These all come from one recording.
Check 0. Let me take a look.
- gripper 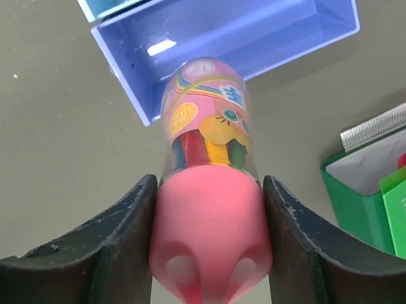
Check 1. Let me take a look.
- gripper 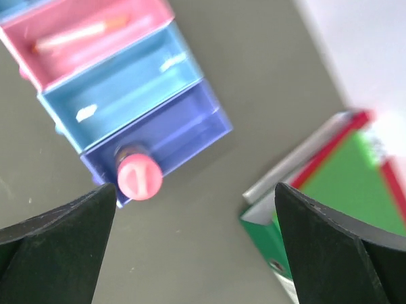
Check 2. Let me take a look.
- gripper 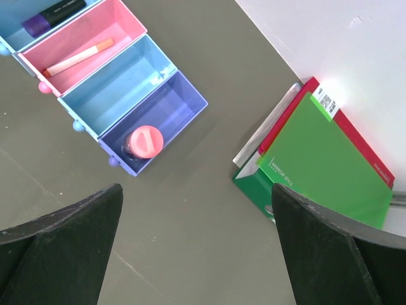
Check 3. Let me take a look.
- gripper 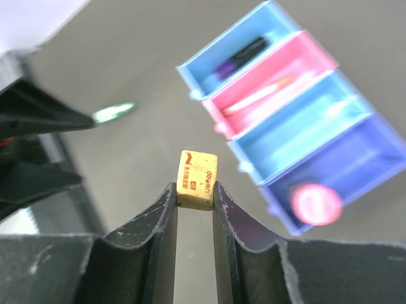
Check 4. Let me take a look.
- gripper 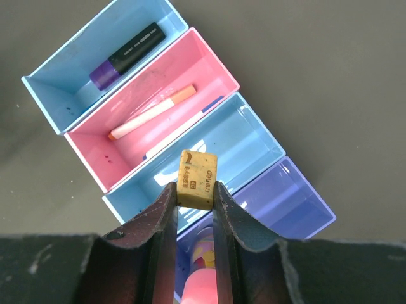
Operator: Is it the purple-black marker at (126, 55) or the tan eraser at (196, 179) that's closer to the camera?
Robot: Out of the purple-black marker at (126, 55) and the tan eraser at (196, 179), closest to the camera is the tan eraser.
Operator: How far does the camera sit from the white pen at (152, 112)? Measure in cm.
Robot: The white pen at (152, 112) has a depth from the camera of 30.2 cm.
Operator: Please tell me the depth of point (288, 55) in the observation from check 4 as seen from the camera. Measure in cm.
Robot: The range from the camera to point (288, 55) in the observation from check 4 is 29.1 cm.
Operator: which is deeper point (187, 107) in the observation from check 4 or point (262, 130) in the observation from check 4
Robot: Checking point (187, 107) in the observation from check 4 against point (262, 130) in the observation from check 4, the farther from the camera turns out to be point (187, 107) in the observation from check 4.
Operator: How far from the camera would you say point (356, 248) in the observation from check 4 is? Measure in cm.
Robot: The distance between the lens and point (356, 248) in the observation from check 4 is 3.3 cm.
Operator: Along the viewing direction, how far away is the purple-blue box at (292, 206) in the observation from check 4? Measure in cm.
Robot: The depth at the purple-blue box at (292, 206) in the observation from check 4 is 29.2 cm.
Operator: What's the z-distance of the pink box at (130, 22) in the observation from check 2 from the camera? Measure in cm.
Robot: Looking through the camera, the pink box at (130, 22) in the observation from check 2 is about 40.3 cm away.
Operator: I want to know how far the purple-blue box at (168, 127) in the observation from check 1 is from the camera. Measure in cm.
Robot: The range from the camera to the purple-blue box at (168, 127) in the observation from check 1 is 38.8 cm.
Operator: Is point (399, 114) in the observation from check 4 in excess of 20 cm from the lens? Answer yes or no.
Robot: Yes.
